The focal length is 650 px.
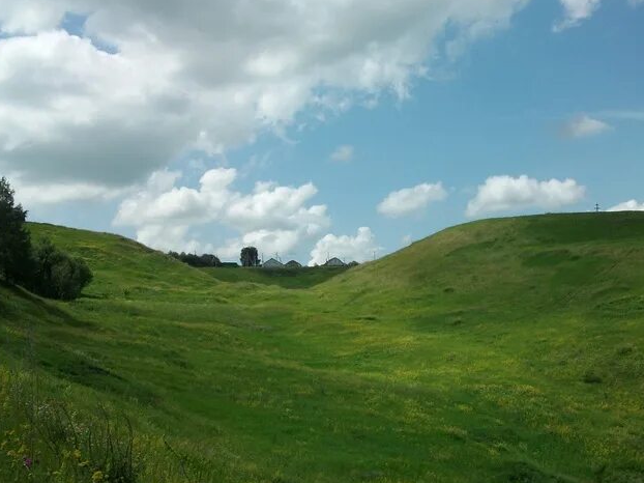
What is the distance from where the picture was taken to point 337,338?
182 feet

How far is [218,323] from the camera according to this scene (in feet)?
193

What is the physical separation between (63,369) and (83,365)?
1267 millimetres

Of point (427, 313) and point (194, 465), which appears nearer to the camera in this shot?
point (194, 465)

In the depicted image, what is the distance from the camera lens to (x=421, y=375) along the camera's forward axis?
1572 inches

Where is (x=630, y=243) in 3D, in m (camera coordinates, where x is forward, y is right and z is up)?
(66.06, 31.34, -0.19)

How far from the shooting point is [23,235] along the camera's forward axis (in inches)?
1871

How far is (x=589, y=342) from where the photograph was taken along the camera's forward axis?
42614 mm

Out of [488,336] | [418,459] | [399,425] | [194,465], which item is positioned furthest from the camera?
[488,336]

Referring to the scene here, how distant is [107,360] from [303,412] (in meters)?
9.07

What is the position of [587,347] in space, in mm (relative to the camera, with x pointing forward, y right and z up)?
(41802, 17159, -6870)

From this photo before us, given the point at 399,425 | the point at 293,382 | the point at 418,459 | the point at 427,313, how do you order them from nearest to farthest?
the point at 418,459
the point at 399,425
the point at 293,382
the point at 427,313

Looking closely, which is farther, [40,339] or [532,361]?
[532,361]

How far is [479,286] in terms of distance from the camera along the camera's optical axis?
67.9 m

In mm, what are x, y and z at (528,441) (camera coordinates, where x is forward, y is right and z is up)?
(27207, 8710, -8410)

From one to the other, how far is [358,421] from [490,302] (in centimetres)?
3829

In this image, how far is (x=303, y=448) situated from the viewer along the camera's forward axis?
21.0 meters

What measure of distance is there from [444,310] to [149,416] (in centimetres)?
4694

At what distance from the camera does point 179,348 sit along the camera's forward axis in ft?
121

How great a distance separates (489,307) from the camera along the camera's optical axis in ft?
196

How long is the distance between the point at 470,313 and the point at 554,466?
115 ft

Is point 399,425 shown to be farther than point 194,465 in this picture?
Yes

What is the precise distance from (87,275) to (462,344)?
38025 millimetres
